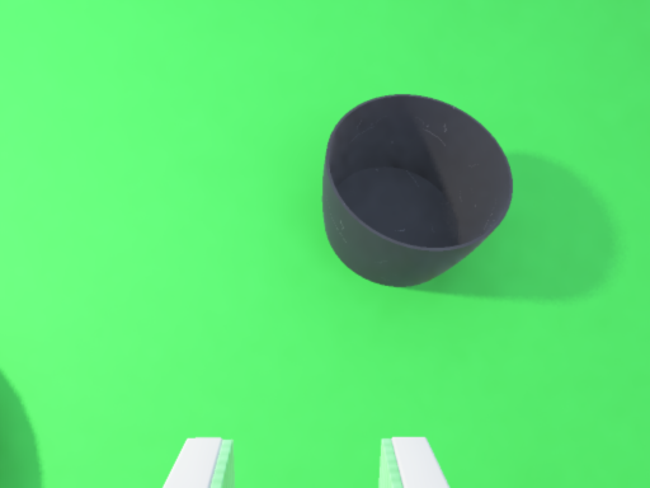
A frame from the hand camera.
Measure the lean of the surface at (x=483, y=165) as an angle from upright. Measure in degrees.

Roughly 3 degrees.

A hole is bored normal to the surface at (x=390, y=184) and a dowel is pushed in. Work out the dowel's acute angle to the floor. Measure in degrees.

Roughly 90 degrees.

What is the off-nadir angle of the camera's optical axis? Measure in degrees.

Roughly 28 degrees.

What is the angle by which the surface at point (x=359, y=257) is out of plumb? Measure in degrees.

Roughly 6 degrees.

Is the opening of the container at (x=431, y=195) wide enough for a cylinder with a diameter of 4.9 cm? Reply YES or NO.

YES.

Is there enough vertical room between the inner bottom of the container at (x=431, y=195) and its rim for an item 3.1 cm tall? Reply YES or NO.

YES.

